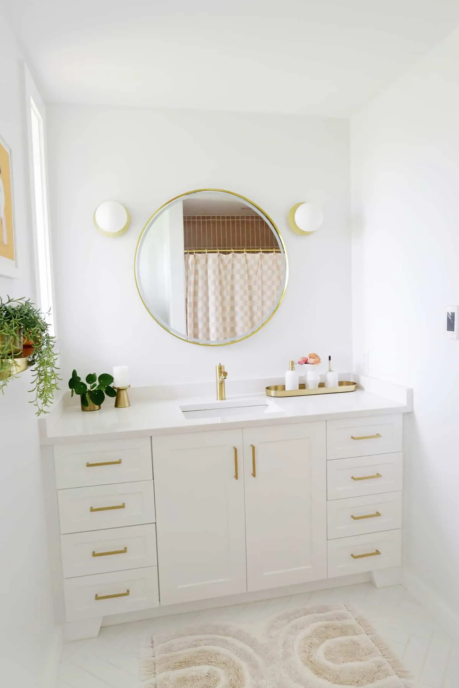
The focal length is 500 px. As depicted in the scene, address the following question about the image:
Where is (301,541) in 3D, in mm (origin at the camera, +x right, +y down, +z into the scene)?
(329, 910, 2306)

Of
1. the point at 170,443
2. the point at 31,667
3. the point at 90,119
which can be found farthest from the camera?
the point at 90,119

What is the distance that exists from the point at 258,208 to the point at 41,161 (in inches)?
43.9

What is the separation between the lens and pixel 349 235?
113 inches

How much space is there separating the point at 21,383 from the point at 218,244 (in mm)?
1326

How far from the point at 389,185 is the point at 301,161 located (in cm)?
56

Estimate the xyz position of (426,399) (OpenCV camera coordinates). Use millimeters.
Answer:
(883, 249, 2246)

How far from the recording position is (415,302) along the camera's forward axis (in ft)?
7.50

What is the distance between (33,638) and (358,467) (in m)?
1.48

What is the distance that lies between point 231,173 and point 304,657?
2.29m

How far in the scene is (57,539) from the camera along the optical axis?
2073 millimetres

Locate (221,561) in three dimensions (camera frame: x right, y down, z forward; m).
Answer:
(-0.04, 0.96, 2.22)

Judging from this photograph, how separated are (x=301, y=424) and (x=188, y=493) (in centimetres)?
59

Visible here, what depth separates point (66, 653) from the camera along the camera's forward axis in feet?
6.72

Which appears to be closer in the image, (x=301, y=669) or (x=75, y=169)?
(x=301, y=669)

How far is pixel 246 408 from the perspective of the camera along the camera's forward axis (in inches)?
104

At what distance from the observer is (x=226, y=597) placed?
2320mm

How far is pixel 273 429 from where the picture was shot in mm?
2245

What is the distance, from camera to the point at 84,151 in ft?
8.29

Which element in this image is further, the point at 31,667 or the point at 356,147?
the point at 356,147

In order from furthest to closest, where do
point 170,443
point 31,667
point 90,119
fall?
point 90,119, point 170,443, point 31,667

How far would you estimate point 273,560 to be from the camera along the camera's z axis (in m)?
2.28
